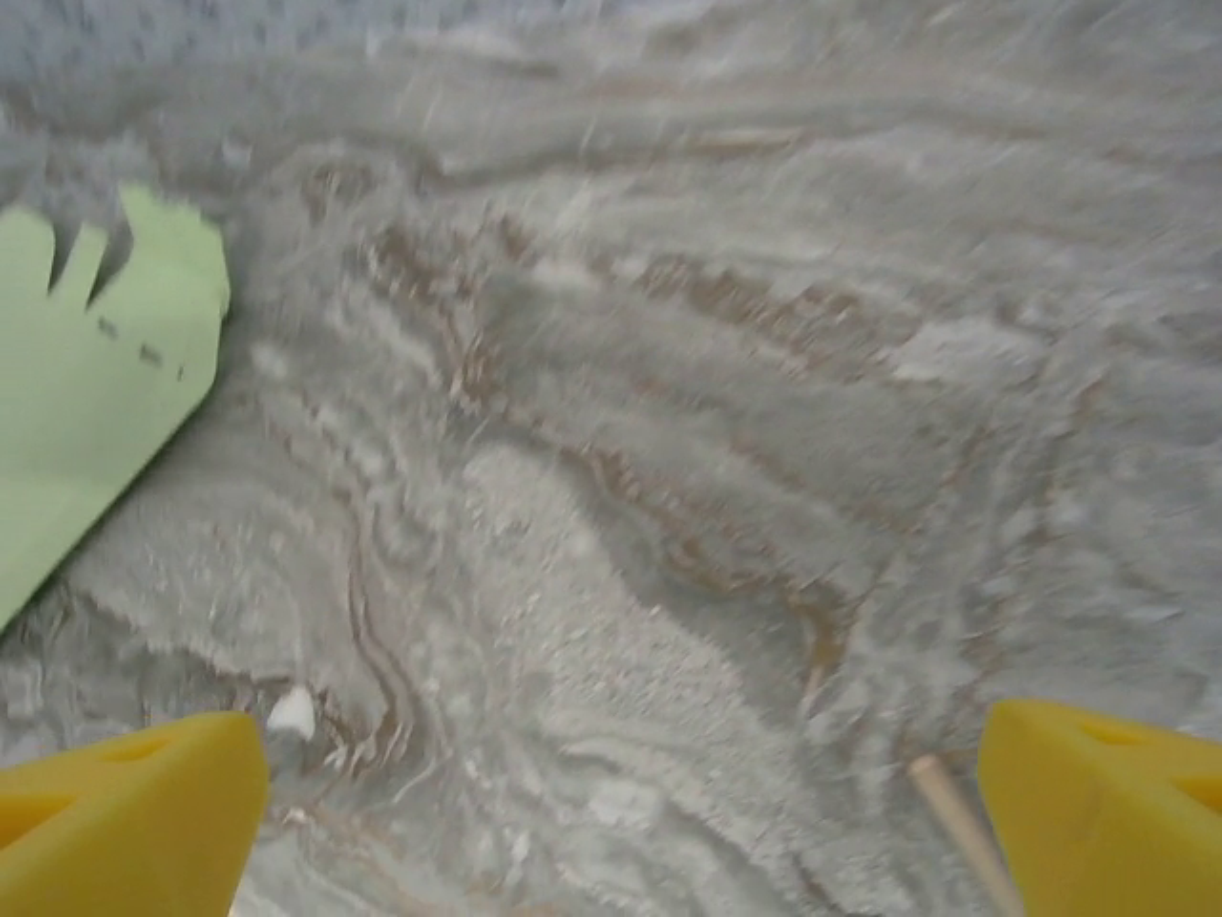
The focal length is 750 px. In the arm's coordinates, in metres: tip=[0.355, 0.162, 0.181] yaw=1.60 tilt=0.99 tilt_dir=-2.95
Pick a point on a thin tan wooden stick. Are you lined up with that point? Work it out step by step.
Thin tan wooden stick: pixel (961, 826)
Spot straight below the gripper: (749, 830)
Gap right in the picture ≈ 0.061 m
Gap up in the picture ≈ -0.001 m
Picture right, in the arm's axes = (cos(yaw), sin(yaw)) = (cos(1.60), sin(1.60)) = (-0.029, 1.000)
Picture up, in the arm's axes = (-sin(yaw), cos(yaw)) = (-1.000, -0.029)
Move = gap right · picture right + gap up · picture up = 0.061 · (-0.029, 1.000) + (-0.001) · (-1.000, -0.029) = (-0.001, 0.061) m
Target = tip + move = (0.355, 0.162) + (-0.001, 0.061) = (0.354, 0.223) m
Distance to move = √((-0.001)² + 0.061²) = 0.061 m
Lined up (within 0.02 m)? 0.061 ≥ 0.02, so no
